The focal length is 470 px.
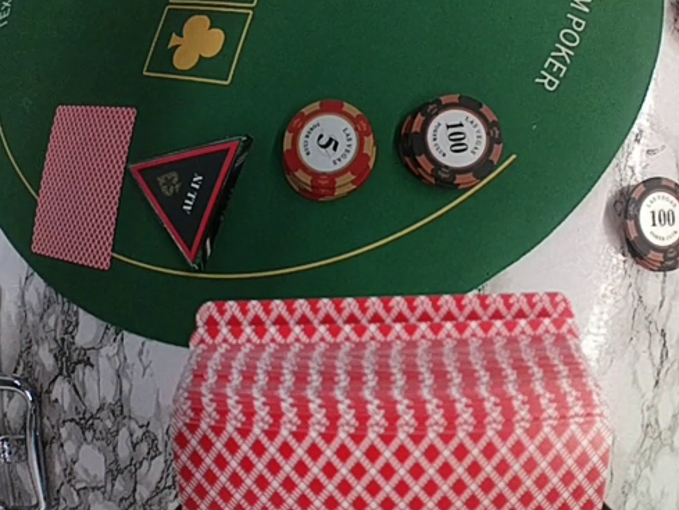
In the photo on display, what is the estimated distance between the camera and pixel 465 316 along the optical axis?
0.070 metres

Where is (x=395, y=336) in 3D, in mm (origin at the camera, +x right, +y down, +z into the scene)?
(8, 12, 69)

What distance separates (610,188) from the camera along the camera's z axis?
0.643 ft

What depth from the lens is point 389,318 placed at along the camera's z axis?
0.071 meters

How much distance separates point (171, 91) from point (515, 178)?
180mm

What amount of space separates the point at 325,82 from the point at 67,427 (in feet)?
0.815

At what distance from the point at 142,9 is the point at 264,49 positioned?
8.8 cm

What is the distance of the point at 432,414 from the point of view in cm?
5.7

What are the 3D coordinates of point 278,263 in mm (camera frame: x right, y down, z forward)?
(-29, 4, 219)

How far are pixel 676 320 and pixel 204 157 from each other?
0.808ft

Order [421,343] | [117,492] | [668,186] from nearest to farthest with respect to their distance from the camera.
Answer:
[421,343]
[668,186]
[117,492]

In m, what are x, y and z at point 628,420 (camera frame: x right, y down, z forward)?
(0.143, 0.085, 0.194)

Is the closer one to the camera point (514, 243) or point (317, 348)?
point (317, 348)

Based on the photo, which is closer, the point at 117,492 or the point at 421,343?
the point at 421,343

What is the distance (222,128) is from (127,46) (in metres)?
0.087

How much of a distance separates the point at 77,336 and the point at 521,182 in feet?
0.825

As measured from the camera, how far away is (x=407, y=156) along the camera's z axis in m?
0.203

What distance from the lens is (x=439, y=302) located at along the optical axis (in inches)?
2.79

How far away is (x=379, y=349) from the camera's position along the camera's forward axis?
68 mm

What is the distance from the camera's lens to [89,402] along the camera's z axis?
23.9 centimetres

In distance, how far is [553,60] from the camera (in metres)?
0.198

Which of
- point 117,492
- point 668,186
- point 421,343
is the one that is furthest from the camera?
point 117,492

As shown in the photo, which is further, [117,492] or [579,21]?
[117,492]
